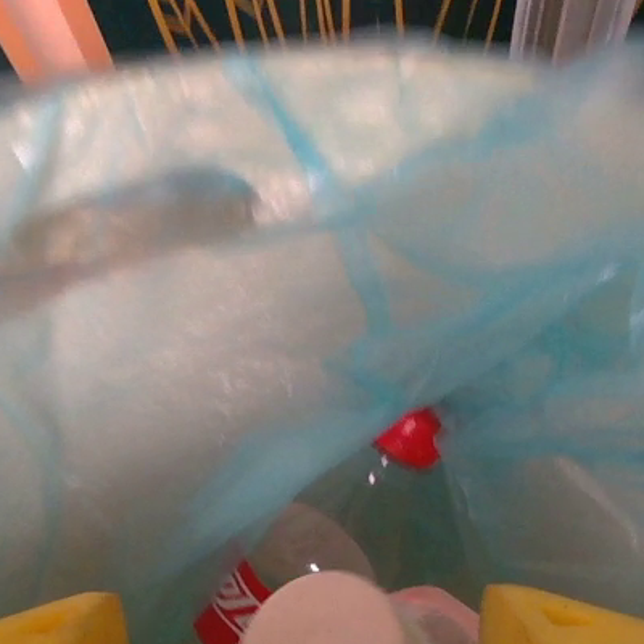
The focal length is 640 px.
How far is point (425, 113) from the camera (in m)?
0.140
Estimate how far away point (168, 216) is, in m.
0.176
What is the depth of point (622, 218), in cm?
12.4
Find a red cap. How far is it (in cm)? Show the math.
Pixel: (409, 441)
Endpoints: (398, 420), (432, 465)
Span in pixels = √((432 - 398)² + (465 - 420)²) = 56 px
Physical span ≈ 1.9 cm
Depth = focal length · physical span / span in pixels = 640 · 1.9 / 56 = 21.7 cm
